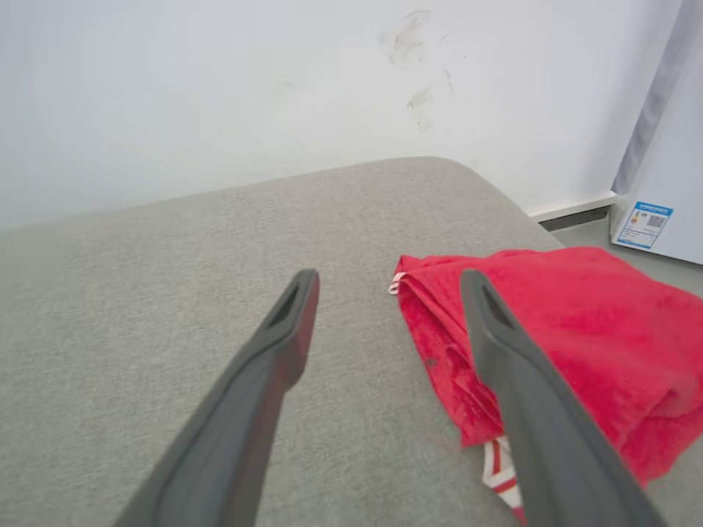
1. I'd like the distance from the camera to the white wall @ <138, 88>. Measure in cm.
Relative to the camera, the white wall @ <138, 88> sits at a depth of 49.0 cm.
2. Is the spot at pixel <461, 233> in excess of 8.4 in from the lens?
Yep
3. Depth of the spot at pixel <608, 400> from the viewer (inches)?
The distance from the camera to the spot at pixel <608, 400> is 6.5 in.
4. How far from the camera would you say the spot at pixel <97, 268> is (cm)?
From the viewpoint of this photo, the spot at pixel <97, 268> is 31.8 cm away.
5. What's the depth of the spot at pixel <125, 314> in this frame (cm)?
From where the picture was taken, the spot at pixel <125, 314> is about 26.9 cm away.
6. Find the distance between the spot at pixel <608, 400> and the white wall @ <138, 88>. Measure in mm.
The estimated distance from the white wall @ <138, 88> to the spot at pixel <608, 400> is 606 mm.
